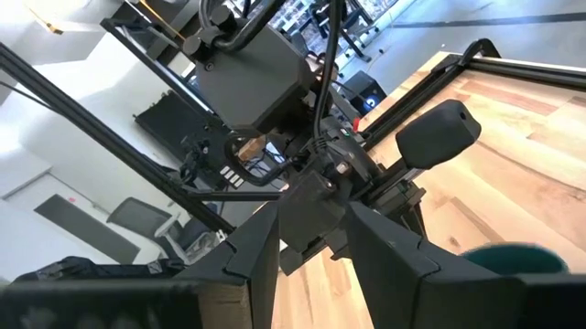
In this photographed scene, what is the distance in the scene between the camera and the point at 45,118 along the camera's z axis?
3.77 meters

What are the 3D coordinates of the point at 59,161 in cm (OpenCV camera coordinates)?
(-313.7, -2.3, 399.8)

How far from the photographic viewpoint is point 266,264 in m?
0.07

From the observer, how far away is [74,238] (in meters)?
3.73

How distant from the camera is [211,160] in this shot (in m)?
2.09

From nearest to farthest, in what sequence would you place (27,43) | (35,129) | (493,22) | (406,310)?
1. (406,310)
2. (493,22)
3. (27,43)
4. (35,129)

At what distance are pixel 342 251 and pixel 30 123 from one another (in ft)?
16.28

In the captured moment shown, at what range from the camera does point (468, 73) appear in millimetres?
669

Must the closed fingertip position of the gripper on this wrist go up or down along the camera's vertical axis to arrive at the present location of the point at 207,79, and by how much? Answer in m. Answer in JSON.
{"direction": "up", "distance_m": 0.068}

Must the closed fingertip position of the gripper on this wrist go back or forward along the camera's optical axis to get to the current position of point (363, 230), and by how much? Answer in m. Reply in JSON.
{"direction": "back", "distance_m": 0.019}

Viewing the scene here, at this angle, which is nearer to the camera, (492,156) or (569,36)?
(492,156)

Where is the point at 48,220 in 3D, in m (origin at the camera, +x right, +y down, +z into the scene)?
(-3.003, 0.716, 3.651)

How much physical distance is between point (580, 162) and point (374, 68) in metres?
3.68

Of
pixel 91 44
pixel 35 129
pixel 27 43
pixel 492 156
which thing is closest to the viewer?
pixel 492 156

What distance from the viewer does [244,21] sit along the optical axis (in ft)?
0.60

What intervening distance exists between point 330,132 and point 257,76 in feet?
0.26

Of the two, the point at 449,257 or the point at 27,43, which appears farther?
the point at 27,43

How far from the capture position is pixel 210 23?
0.604 feet

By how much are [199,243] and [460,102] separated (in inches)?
101.27

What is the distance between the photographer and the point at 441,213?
1.519ft

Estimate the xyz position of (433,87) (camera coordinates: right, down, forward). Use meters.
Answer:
(0.339, -0.181, 0.709)

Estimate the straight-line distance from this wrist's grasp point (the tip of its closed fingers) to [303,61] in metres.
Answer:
0.10

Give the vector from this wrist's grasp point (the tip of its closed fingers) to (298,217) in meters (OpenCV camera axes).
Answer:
(-0.006, 0.015, 0.074)

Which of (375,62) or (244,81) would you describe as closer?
(244,81)

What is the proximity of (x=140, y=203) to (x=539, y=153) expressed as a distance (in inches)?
109.83

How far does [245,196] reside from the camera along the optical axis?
79.7 cm

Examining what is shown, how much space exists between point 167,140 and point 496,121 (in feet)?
14.70
